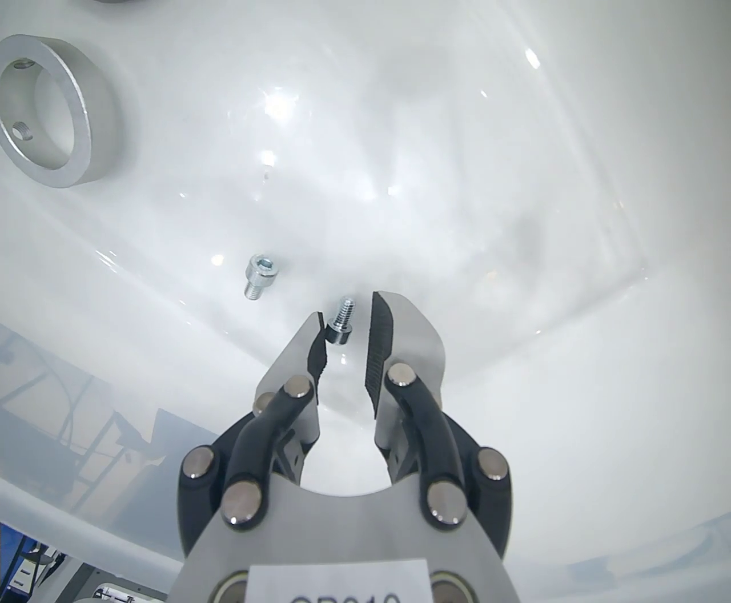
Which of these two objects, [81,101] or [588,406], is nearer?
[81,101]

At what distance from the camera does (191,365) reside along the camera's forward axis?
18.3 cm

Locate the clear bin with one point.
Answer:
[514,172]

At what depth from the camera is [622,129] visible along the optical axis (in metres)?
0.090

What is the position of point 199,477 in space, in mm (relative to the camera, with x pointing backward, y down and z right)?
(-64, 44, -39)

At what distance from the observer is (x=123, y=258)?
0.468ft

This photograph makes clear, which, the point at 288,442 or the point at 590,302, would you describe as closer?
the point at 288,442

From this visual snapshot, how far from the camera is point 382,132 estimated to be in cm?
9.9

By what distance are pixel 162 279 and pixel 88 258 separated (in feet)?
0.149

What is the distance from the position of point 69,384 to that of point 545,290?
0.348 m

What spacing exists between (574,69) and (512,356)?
133 millimetres

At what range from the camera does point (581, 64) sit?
82mm

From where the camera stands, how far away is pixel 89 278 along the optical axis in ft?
0.503

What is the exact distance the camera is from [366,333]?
0.155 m

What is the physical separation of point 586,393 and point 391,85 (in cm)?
20.2

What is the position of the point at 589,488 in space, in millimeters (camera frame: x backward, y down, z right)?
(-222, 168, 199)

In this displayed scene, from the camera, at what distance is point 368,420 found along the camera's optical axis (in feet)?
0.655
